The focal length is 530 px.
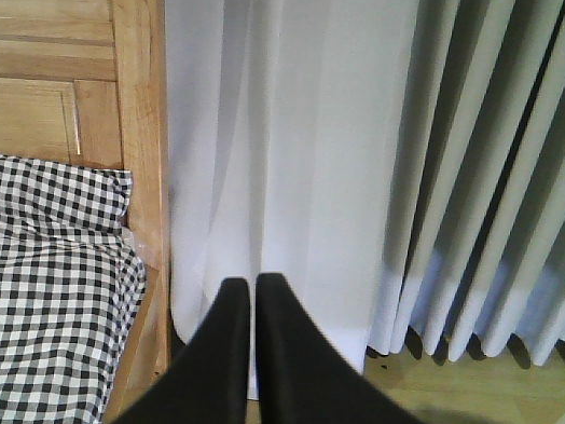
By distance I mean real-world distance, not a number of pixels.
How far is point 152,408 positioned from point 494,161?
43.25 inches

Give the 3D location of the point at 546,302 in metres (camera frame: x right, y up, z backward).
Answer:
(0.615, -0.210, -1.318)

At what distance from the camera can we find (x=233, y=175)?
966 millimetres

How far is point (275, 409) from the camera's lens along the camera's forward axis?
80 mm

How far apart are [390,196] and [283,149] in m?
0.274

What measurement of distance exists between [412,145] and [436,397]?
622 millimetres

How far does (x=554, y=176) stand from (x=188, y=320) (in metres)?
0.784

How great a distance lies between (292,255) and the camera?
101.4 centimetres

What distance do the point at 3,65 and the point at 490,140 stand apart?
2.860ft

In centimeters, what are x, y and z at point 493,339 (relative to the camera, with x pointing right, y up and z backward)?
(50.3, -30.3, -134.8)

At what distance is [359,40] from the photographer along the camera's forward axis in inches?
33.84

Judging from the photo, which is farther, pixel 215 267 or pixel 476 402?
pixel 476 402

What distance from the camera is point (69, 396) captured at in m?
0.592

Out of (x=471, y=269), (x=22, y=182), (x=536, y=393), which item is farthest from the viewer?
(x=536, y=393)

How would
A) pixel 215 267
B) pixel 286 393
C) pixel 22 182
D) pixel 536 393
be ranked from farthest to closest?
1. pixel 536 393
2. pixel 215 267
3. pixel 22 182
4. pixel 286 393

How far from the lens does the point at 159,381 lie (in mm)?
79

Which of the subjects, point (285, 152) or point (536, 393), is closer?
point (285, 152)

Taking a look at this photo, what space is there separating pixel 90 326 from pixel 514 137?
33.32 inches

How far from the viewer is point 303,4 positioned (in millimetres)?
809

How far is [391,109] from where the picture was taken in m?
0.908

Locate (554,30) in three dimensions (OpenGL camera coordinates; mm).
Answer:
(473, 317, -952)

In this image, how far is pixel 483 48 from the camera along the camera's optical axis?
0.953 meters

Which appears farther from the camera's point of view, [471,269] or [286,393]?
[471,269]
